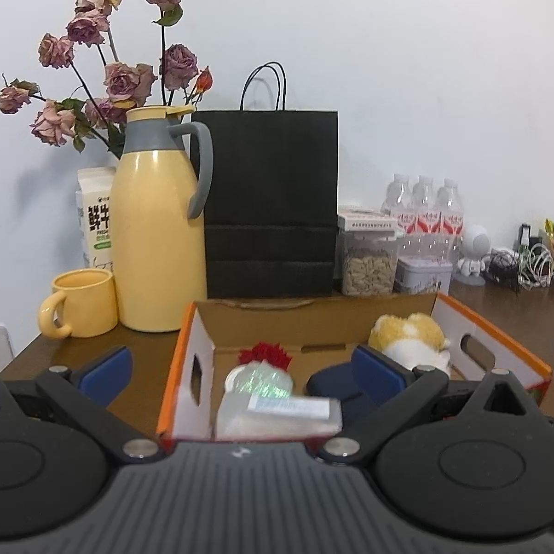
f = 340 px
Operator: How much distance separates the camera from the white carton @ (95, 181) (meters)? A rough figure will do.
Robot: 0.51 metres
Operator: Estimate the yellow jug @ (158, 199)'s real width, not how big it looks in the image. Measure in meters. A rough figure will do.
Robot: 0.13 metres
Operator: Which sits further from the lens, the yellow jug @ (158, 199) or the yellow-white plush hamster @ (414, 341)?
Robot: the yellow jug
